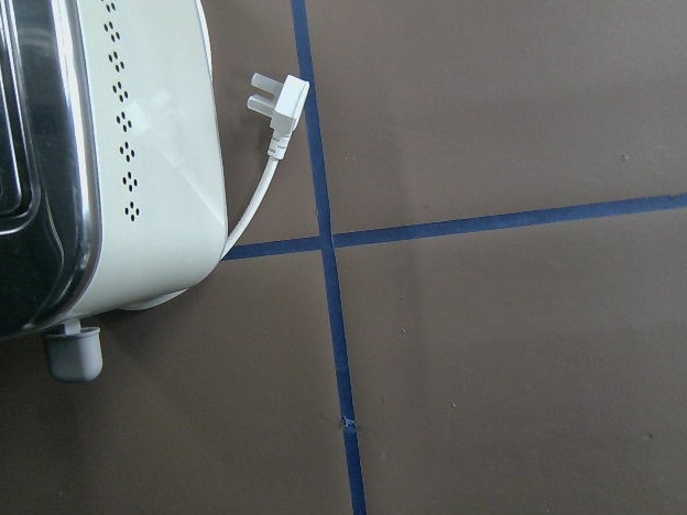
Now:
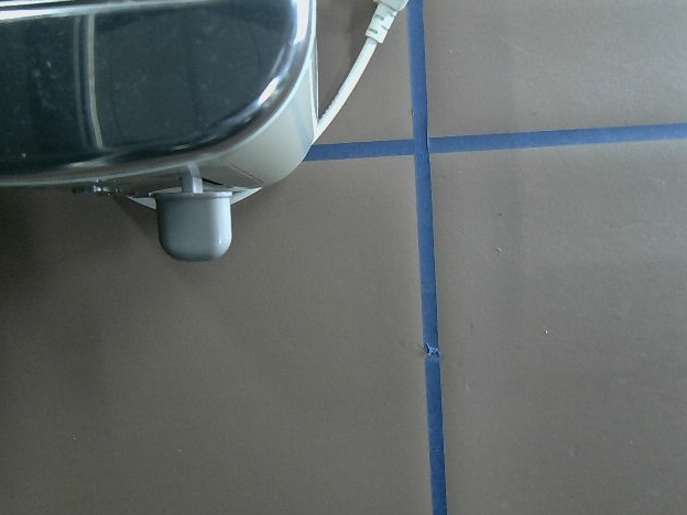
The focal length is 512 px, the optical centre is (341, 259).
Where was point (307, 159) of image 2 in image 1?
[229, 258]
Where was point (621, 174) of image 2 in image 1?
[515, 257]
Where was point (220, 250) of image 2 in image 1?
[91, 376]
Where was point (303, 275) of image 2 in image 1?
[233, 358]
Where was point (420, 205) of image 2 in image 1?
[329, 293]
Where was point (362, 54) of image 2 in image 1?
[267, 170]
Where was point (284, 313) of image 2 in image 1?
[219, 390]
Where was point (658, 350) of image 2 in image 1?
[567, 422]
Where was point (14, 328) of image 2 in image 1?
[12, 404]
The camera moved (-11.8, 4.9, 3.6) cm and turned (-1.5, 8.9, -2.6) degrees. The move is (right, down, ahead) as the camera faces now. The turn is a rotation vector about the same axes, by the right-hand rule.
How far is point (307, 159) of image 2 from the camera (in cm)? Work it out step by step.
Same point in image 1: (229, 258)
Lens distortion: small
Corrected for the turn = (229, 258) rotated by (1.5, -8.9, 2.6) degrees = (142, 237)
Parallax in x = 142 - 307 = -165 px
Pixels from centre = 142 - 341 = -199 px
Depth = (focal length * move right - pixels from centre * move ahead) / parallax = (512 * (-11.8) - (-199) * 3.6) / (-165) = (-6041.6 - (-716.4)) / (-165) = -5325.2 / (-165) = 32.3 cm
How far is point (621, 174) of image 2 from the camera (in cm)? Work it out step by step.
Same point in image 1: (515, 257)
Lens distortion: small
Corrected for the turn = (515, 257) rotated by (1.5, -8.9, 2.6) degrees = (430, 250)
Parallax in x = 430 - 621 = -191 px
Pixels from centre = 430 - 341 = 89 px
Depth = (focal length * move right - pixels from centre * move ahead) / parallax = (512 * (-11.8) - 89 * 3.6) / (-191) = (-6041.6 - 320.4) / (-191) = -6362 / (-191) = 33.3 cm
